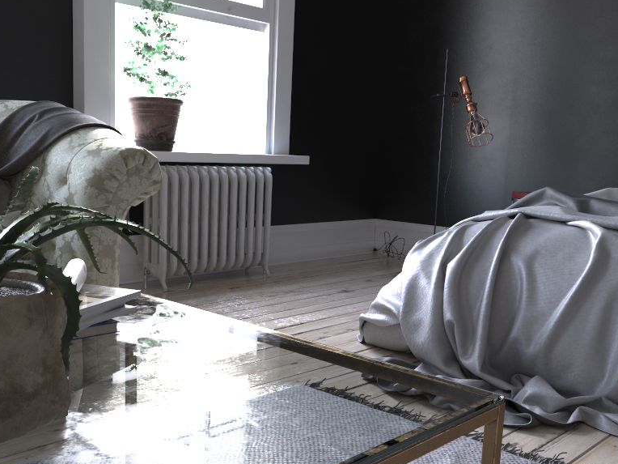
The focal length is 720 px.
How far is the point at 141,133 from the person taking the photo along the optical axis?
4680 millimetres

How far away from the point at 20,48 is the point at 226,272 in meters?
2.17

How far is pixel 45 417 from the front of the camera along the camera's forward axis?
950 mm

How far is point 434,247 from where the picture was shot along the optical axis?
3411 mm

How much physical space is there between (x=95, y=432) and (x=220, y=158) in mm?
4211

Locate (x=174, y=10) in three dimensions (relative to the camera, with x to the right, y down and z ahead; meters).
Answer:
(-0.88, -1.45, 4.73)

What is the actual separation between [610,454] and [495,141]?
4.07 metres

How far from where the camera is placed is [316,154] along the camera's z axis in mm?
6273

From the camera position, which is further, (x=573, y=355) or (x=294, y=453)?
(x=573, y=355)

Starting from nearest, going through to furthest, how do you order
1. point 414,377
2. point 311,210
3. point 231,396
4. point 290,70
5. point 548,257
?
1. point 231,396
2. point 414,377
3. point 548,257
4. point 290,70
5. point 311,210

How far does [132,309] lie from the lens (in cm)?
150

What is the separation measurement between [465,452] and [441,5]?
16.2 feet

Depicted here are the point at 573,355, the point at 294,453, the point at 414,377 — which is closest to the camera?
the point at 294,453

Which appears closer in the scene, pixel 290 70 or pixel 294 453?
pixel 294 453

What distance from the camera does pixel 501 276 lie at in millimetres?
3091

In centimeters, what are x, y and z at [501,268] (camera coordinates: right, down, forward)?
(83, 16, 311)

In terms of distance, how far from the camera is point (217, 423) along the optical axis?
3.31ft

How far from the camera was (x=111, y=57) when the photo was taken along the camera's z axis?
4562 millimetres

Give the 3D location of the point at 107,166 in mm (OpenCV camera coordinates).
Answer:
(-805, -262, 2862)

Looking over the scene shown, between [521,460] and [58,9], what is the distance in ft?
12.1

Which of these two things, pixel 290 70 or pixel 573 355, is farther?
pixel 290 70

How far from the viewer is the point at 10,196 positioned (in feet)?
10.5

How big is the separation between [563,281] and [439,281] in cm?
51
